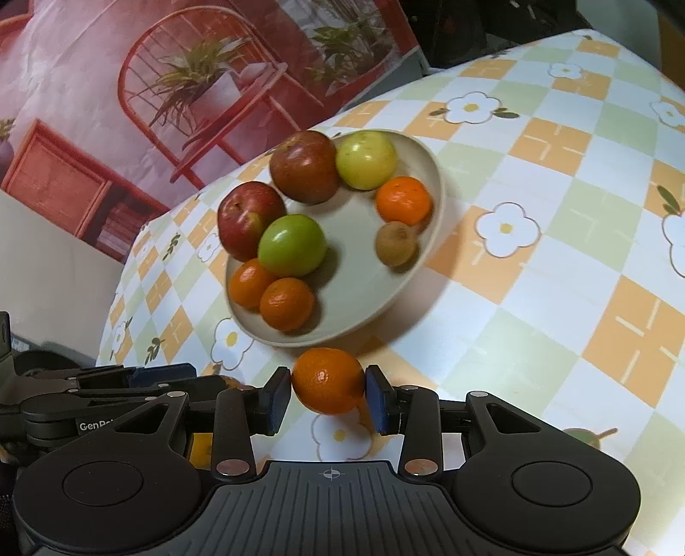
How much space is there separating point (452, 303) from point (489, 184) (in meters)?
0.094

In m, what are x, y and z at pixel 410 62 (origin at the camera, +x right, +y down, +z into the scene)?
(0.308, -0.876, 0.914)

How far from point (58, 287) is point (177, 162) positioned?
0.751 meters

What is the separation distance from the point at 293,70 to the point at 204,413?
96.5cm

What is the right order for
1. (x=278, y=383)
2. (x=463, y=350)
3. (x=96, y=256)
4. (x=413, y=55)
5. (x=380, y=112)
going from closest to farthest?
(x=278, y=383)
(x=463, y=350)
(x=380, y=112)
(x=413, y=55)
(x=96, y=256)

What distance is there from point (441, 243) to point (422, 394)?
132 millimetres

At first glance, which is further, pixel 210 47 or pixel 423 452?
pixel 210 47

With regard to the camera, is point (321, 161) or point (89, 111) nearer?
point (321, 161)

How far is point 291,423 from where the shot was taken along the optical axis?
0.673 ft

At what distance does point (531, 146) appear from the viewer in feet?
0.602

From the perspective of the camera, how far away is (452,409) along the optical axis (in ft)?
0.286

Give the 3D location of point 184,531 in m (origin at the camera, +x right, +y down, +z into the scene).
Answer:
(-0.023, 0.038, 0.038)

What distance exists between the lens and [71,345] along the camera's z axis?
1051 mm

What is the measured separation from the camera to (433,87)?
277 mm

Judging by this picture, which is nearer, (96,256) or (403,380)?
(403,380)

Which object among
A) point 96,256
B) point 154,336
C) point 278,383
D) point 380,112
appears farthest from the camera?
point 96,256

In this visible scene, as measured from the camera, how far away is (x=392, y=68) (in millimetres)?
894

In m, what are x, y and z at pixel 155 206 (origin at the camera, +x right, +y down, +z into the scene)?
(-0.470, -0.252, 0.761)

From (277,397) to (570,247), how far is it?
0.176m

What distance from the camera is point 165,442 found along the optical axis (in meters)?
0.061

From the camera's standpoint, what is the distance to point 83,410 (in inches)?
4.77

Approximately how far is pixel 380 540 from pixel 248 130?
3.087 feet

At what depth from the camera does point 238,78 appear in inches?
27.11
